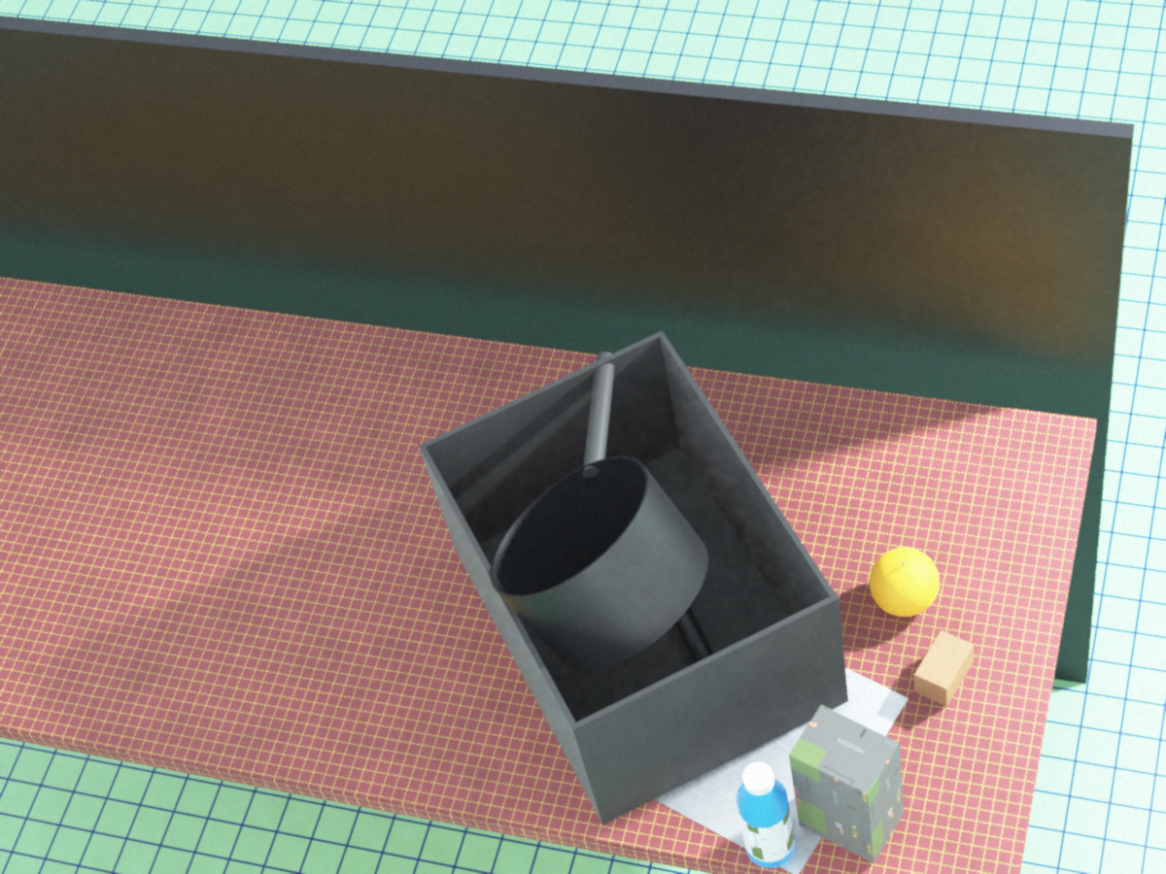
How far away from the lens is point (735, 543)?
100.87 inches

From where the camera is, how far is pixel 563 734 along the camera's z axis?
2346mm

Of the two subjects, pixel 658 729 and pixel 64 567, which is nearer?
pixel 658 729

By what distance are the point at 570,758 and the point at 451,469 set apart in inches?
13.74

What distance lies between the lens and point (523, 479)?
2.557 meters

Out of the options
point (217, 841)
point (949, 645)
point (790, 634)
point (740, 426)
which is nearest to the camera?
point (790, 634)

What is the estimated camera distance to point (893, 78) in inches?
155.44

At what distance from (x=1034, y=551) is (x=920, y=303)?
12.52 inches

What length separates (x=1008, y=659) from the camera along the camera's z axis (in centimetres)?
243.1

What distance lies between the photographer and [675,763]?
92.80 inches

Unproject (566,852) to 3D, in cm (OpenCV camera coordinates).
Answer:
(-2.3, 59.3, 318.5)

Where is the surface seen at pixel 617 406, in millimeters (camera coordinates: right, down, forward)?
(39, -35, 2535)

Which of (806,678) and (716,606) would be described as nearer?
(806,678)

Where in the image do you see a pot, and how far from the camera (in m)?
(578, 533), 2.409 m

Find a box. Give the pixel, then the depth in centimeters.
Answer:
(847,783), 219.4 centimeters

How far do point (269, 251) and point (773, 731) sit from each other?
3.079ft

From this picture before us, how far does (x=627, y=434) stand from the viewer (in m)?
2.583

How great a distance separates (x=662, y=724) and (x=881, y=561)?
0.339 metres

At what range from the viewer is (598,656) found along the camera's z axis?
2.269 meters
